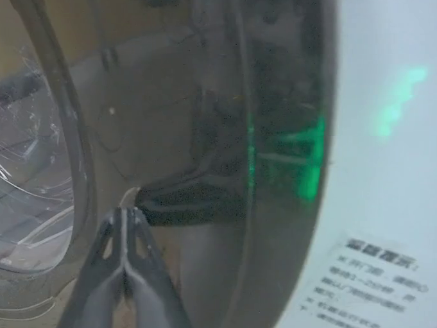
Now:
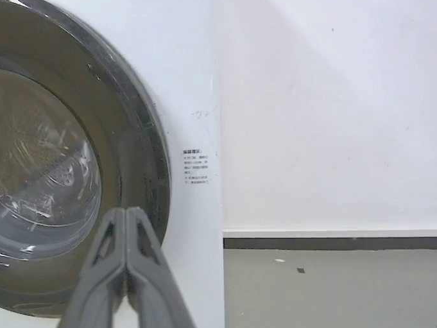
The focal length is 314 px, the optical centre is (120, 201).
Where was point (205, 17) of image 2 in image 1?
out of view
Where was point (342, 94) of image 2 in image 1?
out of view
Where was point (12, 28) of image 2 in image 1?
out of view
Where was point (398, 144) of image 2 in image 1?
out of view
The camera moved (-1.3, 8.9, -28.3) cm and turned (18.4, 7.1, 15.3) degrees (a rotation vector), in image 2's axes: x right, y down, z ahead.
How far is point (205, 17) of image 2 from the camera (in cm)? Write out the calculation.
Same point in image 1: out of view, so can't triangulate
Depth: about 33.2 cm
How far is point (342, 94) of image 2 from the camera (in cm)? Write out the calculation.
Same point in image 1: out of view, so can't triangulate
Depth: about 78.0 cm
